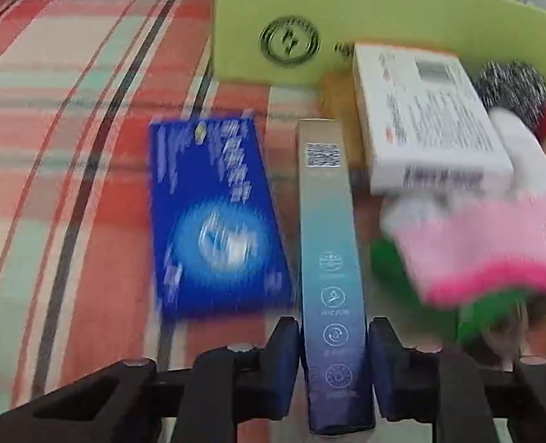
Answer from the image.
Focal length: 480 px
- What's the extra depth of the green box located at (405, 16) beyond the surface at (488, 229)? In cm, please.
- 7.6cm
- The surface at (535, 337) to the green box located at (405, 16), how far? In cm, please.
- 19.1cm
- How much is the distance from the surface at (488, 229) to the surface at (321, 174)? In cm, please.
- 7.1cm
